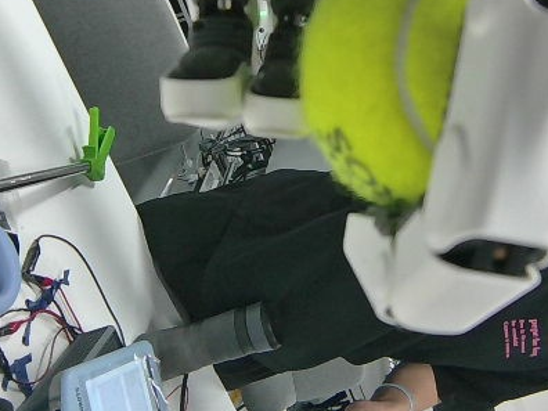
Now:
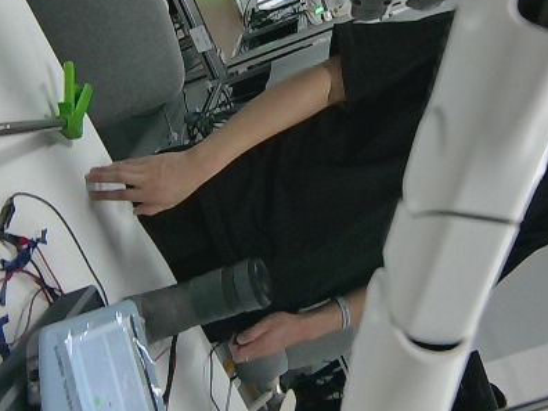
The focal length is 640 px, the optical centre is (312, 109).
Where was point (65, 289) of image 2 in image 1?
[85, 328]
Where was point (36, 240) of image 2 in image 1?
[59, 280]
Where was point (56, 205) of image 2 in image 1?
[78, 246]
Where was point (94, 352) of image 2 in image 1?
[112, 393]
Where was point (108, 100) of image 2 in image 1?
[129, 140]
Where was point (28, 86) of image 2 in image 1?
[55, 130]
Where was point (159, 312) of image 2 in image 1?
[173, 351]
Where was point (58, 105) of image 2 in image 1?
[83, 149]
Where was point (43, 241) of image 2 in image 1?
[66, 282]
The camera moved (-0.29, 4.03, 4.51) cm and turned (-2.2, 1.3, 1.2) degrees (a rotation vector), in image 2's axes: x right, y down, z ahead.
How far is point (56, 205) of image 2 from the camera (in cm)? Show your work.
Same point in image 1: (78, 246)
Lens distortion: small
Corrected for the turn = (78, 246) rotated by (2.2, -1.3, -1.2) degrees = (66, 227)
Shift in y = 227 - 205 = 22 px
Pixels from centre = 227 - 109 = 118 px
Depth = (focal length * move down - pixels from centre * move ahead) / shift = (640 * 4.03 - 118 * 4.51) / 22 = (2579.2 - 532.18) / 22 = 2047.02 / 22 = 93.0 cm
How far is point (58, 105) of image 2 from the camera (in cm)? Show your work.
Same point in image 1: (83, 149)
Lens distortion: small
Corrected for the turn = (83, 149) rotated by (2.2, -1.3, -1.2) degrees = (68, 130)
Shift in y = 130 - 105 = 25 px
Pixels from centre = 130 - 109 = 21 px
Depth = (focal length * move down - pixels from centre * move ahead) / shift = (640 * 4.03 - 21 * 4.51) / 25 = (2579.2 - 94.71) / 25 = 2484.49 / 25 = 99.4 cm
